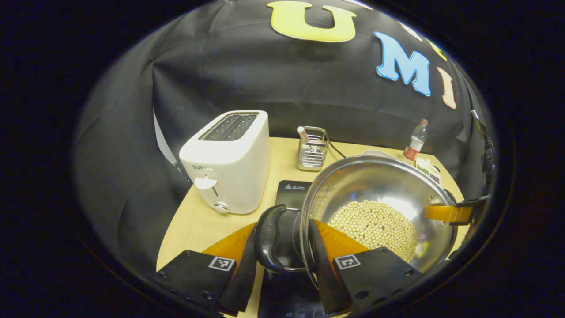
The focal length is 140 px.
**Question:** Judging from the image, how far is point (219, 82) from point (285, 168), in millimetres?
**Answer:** Straight line: 436 millimetres.

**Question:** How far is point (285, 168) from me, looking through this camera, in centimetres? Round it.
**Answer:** I'd estimate 43 centimetres.

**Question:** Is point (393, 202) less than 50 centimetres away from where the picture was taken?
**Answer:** Yes.

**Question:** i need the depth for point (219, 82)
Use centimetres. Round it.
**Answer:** Roughly 41 centimetres from the viewpoint.

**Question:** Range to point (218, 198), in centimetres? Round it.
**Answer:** Approximately 24 centimetres.

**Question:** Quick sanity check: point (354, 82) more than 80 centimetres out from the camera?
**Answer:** No.

